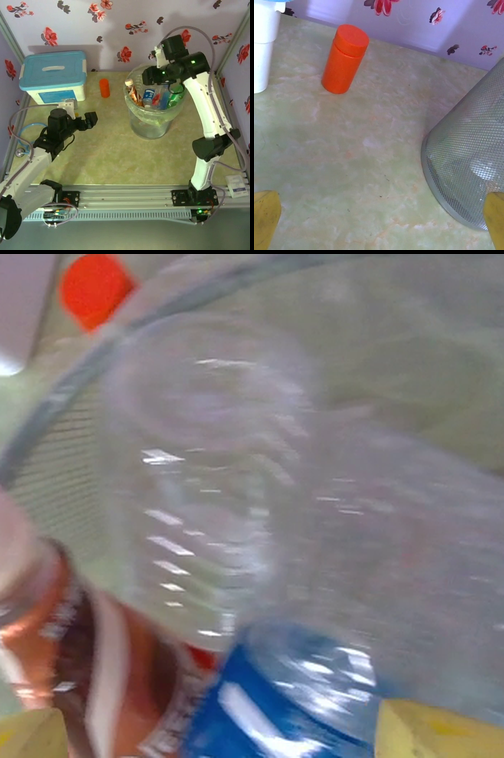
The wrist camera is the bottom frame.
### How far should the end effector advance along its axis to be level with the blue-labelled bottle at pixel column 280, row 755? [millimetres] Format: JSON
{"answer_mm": 36}

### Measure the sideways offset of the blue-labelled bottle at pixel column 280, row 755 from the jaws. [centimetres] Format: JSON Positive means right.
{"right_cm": 1.6}

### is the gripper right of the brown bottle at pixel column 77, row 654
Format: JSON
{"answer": true}

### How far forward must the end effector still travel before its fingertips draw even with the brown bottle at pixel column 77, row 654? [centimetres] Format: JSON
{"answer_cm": 6.0}

